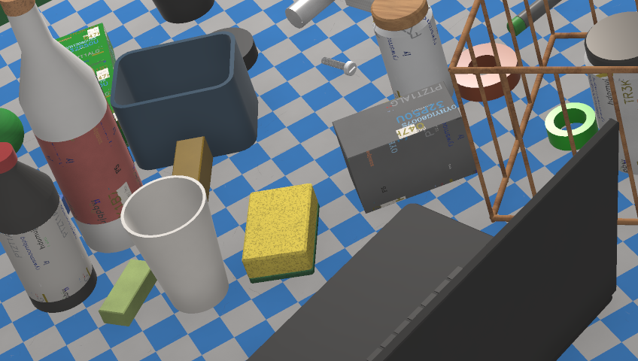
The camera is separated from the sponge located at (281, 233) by 6 ft.
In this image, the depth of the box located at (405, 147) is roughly 6 ft.
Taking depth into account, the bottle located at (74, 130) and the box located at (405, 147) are 1 ft apart.
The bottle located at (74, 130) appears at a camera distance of 6 ft.
